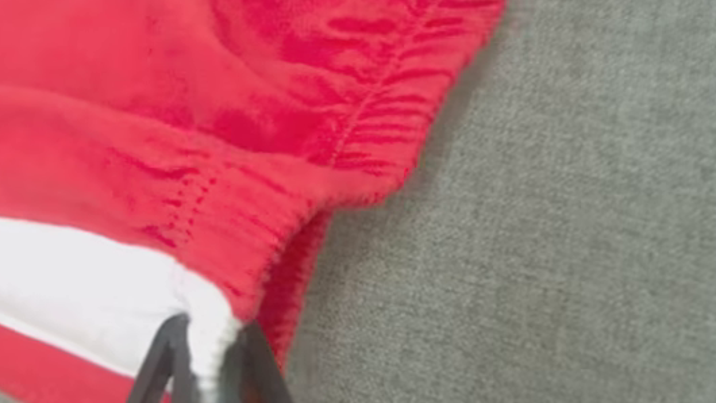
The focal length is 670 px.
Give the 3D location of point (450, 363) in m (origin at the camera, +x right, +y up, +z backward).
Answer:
(0.016, -0.028, -0.118)

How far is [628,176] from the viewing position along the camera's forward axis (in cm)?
12.4

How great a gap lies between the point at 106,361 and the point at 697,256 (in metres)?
0.105

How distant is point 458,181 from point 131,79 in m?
0.074

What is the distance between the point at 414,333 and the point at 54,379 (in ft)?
0.239

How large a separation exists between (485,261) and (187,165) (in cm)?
5.7

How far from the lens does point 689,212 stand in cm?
12.0

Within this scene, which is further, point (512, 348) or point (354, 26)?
point (354, 26)

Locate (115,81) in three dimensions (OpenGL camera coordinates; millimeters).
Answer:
(-54, 27, -145)

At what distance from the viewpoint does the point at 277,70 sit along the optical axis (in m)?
0.138

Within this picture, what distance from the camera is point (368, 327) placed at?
0.400 feet

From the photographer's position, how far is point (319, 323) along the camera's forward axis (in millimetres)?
124

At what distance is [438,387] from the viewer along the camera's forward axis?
0.117 meters

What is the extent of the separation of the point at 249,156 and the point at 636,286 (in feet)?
0.227

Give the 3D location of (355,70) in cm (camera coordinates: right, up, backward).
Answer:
(-0.1, 2.6, -13.7)

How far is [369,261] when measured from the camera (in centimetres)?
12.6

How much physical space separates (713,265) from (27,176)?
128 millimetres

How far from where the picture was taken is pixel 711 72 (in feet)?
0.420

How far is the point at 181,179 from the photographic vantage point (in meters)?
0.122
